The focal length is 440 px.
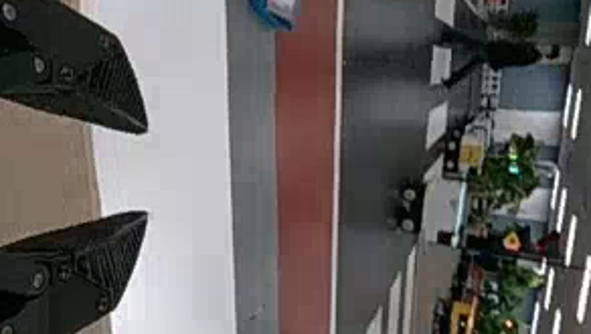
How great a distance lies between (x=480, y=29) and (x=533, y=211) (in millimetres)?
5641

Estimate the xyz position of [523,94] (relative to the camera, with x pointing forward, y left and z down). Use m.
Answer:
(13.638, -7.132, -2.282)

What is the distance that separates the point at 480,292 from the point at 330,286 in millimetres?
10765

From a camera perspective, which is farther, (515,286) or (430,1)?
(515,286)

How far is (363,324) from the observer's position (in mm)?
4292

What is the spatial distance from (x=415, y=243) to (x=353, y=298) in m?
2.959

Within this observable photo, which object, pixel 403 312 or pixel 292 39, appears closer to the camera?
pixel 292 39

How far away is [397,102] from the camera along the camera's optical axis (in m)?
4.647

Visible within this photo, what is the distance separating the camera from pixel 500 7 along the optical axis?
12399 mm

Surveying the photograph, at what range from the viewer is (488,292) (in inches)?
488.56

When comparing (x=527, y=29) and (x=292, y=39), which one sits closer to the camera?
(x=292, y=39)

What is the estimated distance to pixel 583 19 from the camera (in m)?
11.596

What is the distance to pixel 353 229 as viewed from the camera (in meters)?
3.651

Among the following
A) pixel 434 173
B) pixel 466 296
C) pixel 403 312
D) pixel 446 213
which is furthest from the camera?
pixel 466 296

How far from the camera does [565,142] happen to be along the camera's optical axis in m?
12.121

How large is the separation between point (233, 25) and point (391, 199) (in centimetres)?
344.6

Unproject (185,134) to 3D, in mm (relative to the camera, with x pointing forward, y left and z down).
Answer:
(421, 105, -31)

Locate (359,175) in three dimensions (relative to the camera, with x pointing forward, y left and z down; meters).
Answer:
(3.650, -0.531, 0.068)

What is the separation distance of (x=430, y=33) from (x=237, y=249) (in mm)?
4897

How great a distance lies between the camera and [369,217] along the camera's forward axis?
161.75 inches

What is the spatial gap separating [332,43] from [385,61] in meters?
1.361

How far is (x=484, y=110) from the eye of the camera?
13813 mm

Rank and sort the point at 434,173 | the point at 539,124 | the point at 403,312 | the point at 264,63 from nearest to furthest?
the point at 264,63 < the point at 403,312 < the point at 434,173 < the point at 539,124
